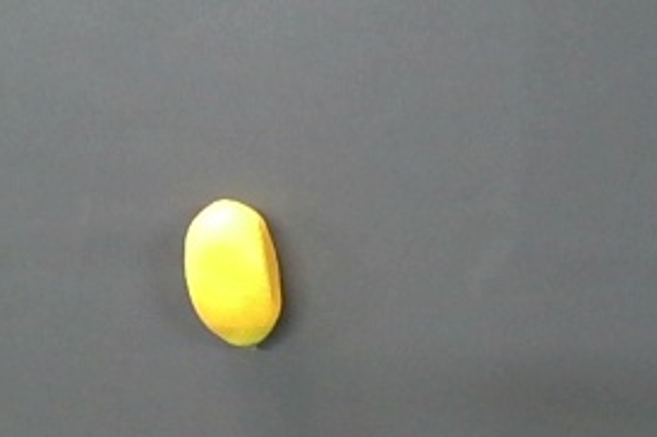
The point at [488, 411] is 0 centimetres above the table.
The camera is 55 centimetres above the table.
